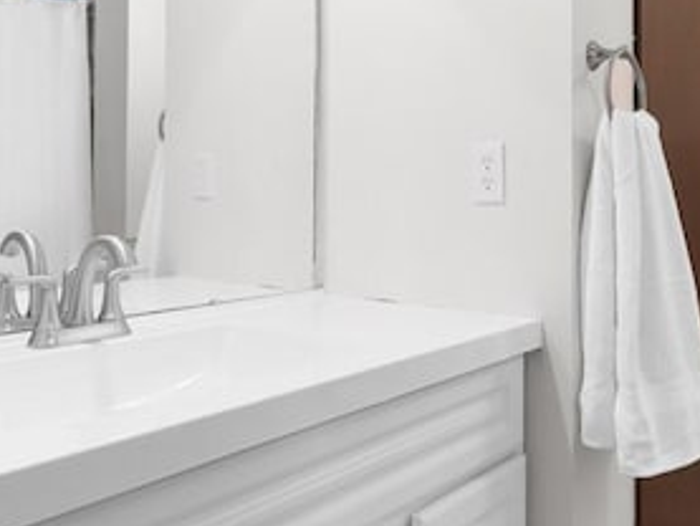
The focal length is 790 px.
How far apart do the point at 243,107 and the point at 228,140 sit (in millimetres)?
78

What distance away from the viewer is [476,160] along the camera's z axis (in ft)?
4.72

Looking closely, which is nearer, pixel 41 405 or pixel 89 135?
pixel 41 405

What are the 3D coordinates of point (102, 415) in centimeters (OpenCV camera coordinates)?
(-26, 16, 86)

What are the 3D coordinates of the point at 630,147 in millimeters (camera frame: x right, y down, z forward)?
(477, -197, 1299)

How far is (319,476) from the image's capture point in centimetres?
97

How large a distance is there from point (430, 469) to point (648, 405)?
1.32ft

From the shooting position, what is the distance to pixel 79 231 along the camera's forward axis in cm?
138

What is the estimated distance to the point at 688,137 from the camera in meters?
1.84

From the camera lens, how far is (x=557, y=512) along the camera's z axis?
139cm

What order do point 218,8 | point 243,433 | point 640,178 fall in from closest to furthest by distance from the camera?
point 243,433, point 640,178, point 218,8

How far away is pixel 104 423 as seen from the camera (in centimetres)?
80

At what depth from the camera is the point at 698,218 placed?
1921mm

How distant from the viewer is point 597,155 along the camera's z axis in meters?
1.32

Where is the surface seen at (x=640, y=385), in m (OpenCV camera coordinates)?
(0.48, 0.20, 1.30)

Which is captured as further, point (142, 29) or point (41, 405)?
point (142, 29)

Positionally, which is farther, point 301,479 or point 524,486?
point 524,486

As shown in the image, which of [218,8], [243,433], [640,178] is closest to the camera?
[243,433]

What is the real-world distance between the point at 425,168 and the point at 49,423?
2.94 feet

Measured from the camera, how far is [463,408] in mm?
1230

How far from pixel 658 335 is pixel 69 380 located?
3.03 feet

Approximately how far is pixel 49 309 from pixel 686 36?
1.53m

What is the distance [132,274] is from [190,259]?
19 cm
